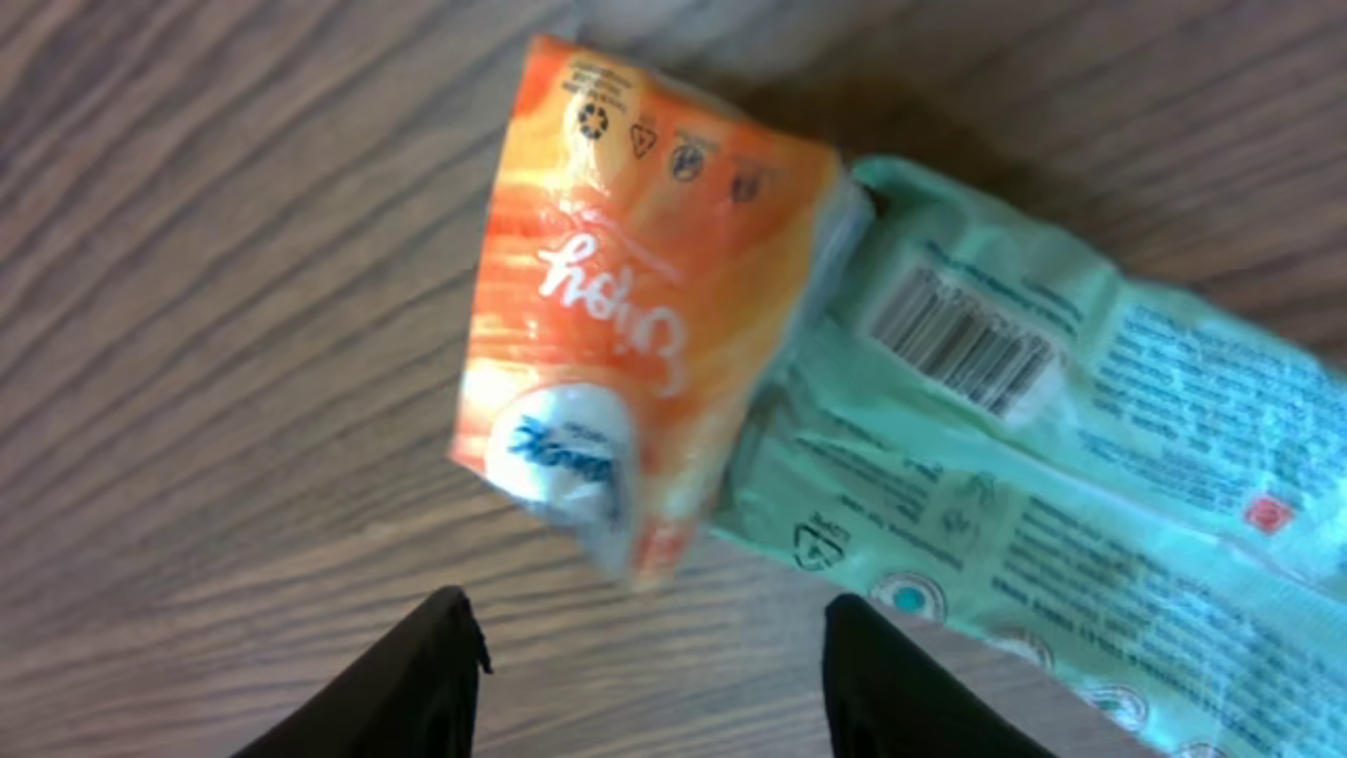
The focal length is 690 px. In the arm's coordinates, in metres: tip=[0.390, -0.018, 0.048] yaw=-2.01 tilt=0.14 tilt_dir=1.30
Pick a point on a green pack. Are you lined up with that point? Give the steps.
Green pack: at (1040, 455)
Going straight down, the gripper lands at: (703, 430)
Error right in the picture ≈ 0.057 m
Error up in the picture ≈ 0.012 m (measured in the arm's xy plane; from this camera angle, the point appears below the landing spot)
Picture right, in the arm's axes = (cos(yaw), sin(yaw)) = (cos(-2.01), sin(-2.01)) = (-0.425, -0.905)
Picture up, in the arm's axes = (-sin(yaw), cos(yaw)) = (0.905, -0.425)
Move = error right × picture right + error up × picture up = 0.057 × (-0.425, -0.905) + 0.012 × (0.905, -0.425) = (-0.013, -0.057) m
New position = tip + move = (0.390, -0.018) + (-0.013, -0.057) = (0.377, -0.075) m
Distance to move = √((-0.013)² + (-0.057)²) = 0.058 m
Lined up (within 0.02 m)? 0.058 ≥ 0.02, so no
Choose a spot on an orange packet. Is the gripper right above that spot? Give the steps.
Orange packet: at (647, 180)
Going straight down, the gripper lands at: (703, 430)
Error right in the picture ≈ -0.005 m
Error up in the picture ≈ 0.057 m
Picture right, in the arm's axes = (cos(yaw), sin(yaw)) = (cos(-2.01), sin(-2.01)) = (-0.425, -0.905)
Picture up, in the arm's axes = (-sin(yaw), cos(yaw)) = (0.905, -0.425)
Move = error right × picture right + error up × picture up = -0.005 × (-0.425, -0.905) + 0.057 × (0.905, -0.425) = (0.054, -0.020) m
New position = tip + move = (0.390, -0.018) + (0.054, -0.020) = (0.444, -0.038) m
Distance to move = √(0.054² + (-0.020)²) = 0.058 m
Lined up (within 0.02 m)? 0.058 ≥ 0.02, so no
